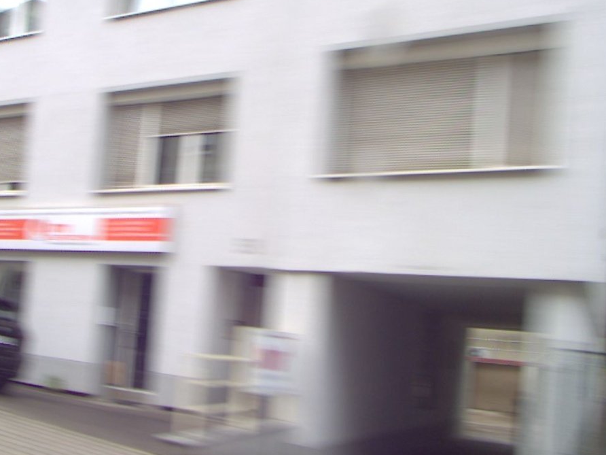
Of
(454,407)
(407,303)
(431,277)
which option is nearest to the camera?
(431,277)

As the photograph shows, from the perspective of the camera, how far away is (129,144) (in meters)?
12.6

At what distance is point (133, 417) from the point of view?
9.56 m

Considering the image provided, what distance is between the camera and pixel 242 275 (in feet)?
38.4

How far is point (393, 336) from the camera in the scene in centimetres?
1348

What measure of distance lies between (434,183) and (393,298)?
4.32 m

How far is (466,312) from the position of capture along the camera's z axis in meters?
16.2

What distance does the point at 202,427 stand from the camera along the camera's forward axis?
369 inches

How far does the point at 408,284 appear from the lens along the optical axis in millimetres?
11328

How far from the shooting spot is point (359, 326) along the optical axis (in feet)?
38.2

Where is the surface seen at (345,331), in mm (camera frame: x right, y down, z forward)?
(674, 1641, 11017)

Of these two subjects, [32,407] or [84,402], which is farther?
[84,402]

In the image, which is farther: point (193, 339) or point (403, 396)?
point (403, 396)

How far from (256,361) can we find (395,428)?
609 centimetres

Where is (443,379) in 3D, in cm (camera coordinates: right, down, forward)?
(361, 383, 1778)

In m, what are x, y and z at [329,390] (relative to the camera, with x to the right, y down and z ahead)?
(0.40, 2.42, 10.30)

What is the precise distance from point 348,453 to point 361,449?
2.49 feet

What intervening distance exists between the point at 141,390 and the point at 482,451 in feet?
27.7

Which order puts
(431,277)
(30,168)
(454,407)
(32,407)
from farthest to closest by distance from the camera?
1. (454,407)
2. (30,168)
3. (431,277)
4. (32,407)

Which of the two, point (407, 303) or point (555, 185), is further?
point (407, 303)

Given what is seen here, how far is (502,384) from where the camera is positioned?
34.6 m

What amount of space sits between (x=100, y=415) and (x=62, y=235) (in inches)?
165

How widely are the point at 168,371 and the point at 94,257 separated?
2.60 meters
